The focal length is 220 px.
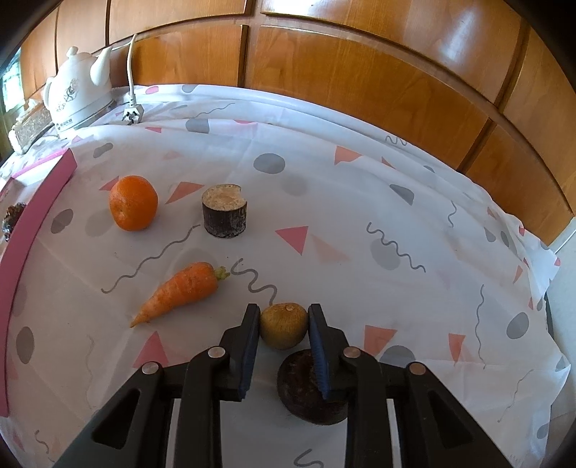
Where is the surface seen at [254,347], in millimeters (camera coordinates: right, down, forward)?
(-13, 44, 93)

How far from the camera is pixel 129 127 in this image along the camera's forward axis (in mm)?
196

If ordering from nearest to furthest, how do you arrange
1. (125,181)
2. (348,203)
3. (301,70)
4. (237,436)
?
(237,436), (125,181), (348,203), (301,70)

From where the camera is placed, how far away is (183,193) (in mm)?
171

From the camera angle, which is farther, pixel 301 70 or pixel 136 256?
pixel 301 70

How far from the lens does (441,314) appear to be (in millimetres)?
145

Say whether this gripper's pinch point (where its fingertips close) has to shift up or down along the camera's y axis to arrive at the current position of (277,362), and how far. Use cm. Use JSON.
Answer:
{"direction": "down", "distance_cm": 2.6}

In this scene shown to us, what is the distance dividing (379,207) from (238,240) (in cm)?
13.4

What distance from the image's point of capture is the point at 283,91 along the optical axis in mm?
273

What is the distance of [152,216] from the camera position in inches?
5.47

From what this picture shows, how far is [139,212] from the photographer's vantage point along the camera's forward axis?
0.127 m

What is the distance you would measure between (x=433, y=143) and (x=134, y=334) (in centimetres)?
41.1

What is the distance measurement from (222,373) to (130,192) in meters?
0.127

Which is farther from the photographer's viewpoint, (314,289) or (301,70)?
(301,70)

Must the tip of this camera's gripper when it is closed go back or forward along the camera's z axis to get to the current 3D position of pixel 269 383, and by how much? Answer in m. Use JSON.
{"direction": "back", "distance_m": 0.024}

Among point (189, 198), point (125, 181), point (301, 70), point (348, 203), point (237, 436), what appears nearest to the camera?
point (237, 436)

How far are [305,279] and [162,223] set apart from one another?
0.377ft

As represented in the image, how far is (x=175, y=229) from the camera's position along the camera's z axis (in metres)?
0.151

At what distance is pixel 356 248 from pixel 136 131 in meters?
0.275

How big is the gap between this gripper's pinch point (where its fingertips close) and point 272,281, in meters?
0.023

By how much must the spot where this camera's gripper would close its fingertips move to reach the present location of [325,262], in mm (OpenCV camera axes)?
(30, -28, 28)

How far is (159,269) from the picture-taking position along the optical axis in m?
0.131

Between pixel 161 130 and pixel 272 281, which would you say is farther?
pixel 161 130

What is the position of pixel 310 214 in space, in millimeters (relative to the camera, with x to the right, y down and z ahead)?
(23, -30, 180)

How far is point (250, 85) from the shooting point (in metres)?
0.277

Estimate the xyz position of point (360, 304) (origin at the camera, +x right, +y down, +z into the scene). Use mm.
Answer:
(53, 37, 142)

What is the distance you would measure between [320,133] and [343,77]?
0.102 metres
